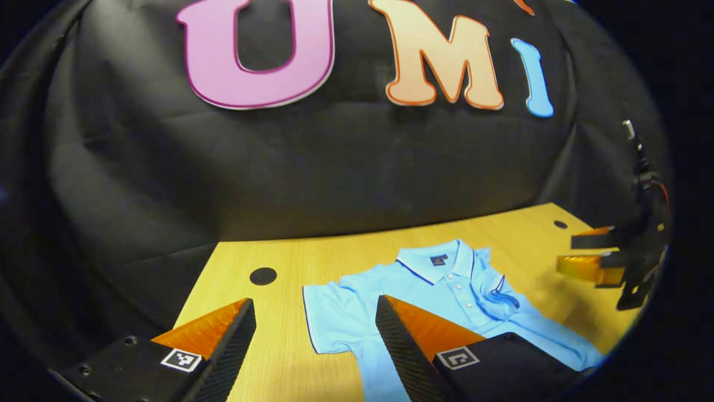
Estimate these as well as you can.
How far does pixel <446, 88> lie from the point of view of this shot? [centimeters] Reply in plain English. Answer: Pixel <446, 88> appears at a camera distance of 42.7 centimeters.
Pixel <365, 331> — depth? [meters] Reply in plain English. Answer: Seen from the camera, pixel <365, 331> lies at a depth of 0.300 meters.
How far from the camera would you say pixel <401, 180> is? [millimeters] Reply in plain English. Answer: In this image, the depth of pixel <401, 180> is roughly 503 millimeters.
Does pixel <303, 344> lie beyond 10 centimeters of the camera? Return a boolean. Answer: true
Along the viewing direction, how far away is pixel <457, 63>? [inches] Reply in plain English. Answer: The estimated depth of pixel <457, 63> from the camera is 16.0 inches.
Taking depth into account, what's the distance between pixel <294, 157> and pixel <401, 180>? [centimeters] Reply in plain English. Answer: The real-world distance between pixel <294, 157> and pixel <401, 180> is approximately 22.9 centimeters.
